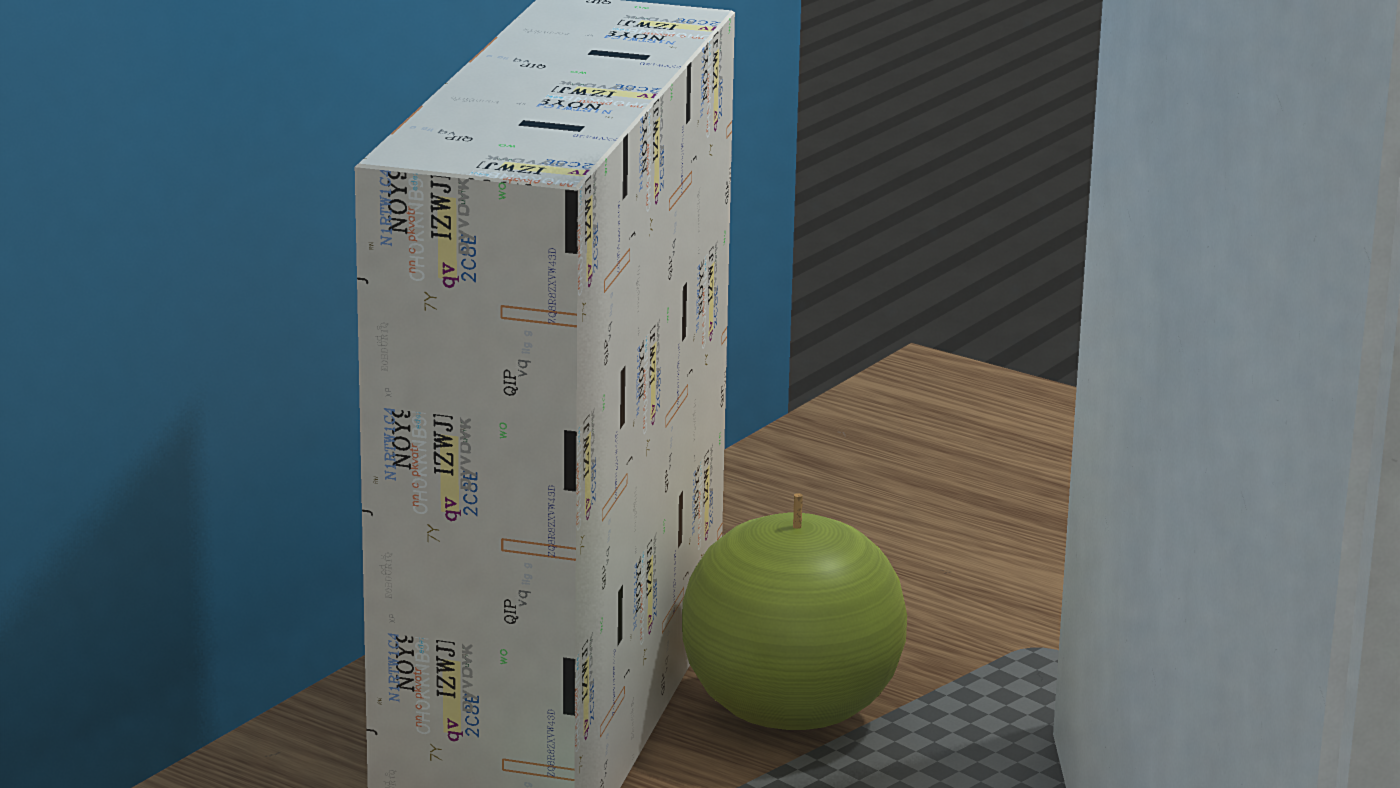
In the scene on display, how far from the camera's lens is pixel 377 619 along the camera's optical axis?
3.007 feet

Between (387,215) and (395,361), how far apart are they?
4.0 centimetres

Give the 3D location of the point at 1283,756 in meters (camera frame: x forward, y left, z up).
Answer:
(0.666, -0.114, -0.071)

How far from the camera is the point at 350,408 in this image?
3.674 ft

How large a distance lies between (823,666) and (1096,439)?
0.360 ft

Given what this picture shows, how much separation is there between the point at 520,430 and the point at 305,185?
21.8cm

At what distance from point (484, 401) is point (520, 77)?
104 mm

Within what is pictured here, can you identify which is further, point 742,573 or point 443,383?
point 742,573

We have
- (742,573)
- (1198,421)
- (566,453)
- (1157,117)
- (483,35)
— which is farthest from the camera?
(483,35)

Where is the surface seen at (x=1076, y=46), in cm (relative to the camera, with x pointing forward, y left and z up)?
(393.0, -43.4, 40.1)

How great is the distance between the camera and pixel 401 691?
92.3 cm

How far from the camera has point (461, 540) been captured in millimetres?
901

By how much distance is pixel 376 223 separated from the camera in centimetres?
87.2

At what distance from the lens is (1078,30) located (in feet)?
13.09

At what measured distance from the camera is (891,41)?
3934mm

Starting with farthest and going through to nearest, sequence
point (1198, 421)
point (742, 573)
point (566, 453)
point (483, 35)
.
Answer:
point (483, 35) > point (742, 573) > point (566, 453) > point (1198, 421)

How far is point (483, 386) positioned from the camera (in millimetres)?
882

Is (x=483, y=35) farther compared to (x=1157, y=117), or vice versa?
(x=483, y=35)

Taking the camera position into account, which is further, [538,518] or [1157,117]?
[538,518]

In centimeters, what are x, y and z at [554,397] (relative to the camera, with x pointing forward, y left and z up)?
(87.8, 3.7, -0.1)

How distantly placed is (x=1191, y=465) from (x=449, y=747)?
0.815 ft

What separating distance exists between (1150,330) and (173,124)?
1.078 feet

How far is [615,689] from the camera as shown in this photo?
0.95 m
